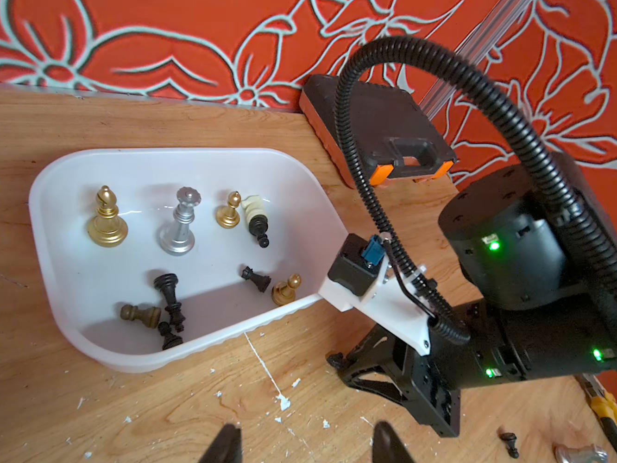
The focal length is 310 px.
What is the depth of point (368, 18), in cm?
48.5
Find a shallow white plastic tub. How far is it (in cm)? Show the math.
Pixel: (94, 278)
Opposite edges: (46, 289), (315, 178)
Span in pixels = √((315 − 46)² + (289 − 178)²) = 291 px
True span ≈ 25.0 cm
Depth = focal length × true span / span in pixels = 310 × 25.0 / 291 = 26.6 cm
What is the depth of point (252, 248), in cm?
33.7
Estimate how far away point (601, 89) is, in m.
0.524
